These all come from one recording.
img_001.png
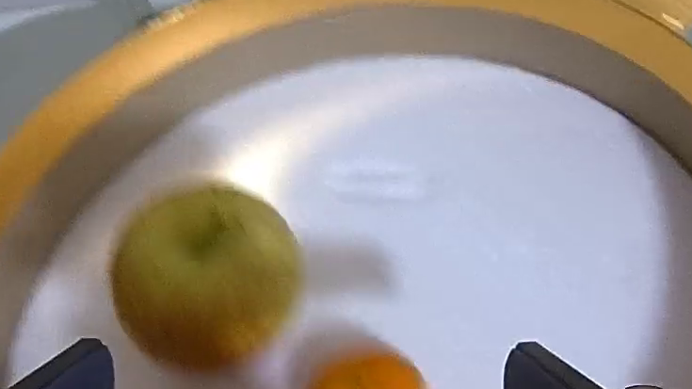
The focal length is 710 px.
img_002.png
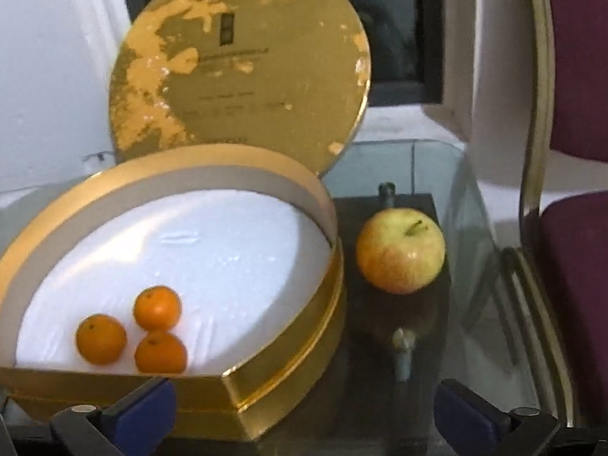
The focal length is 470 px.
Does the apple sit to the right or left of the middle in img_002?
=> Right.
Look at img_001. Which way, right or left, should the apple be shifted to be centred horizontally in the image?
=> Right.
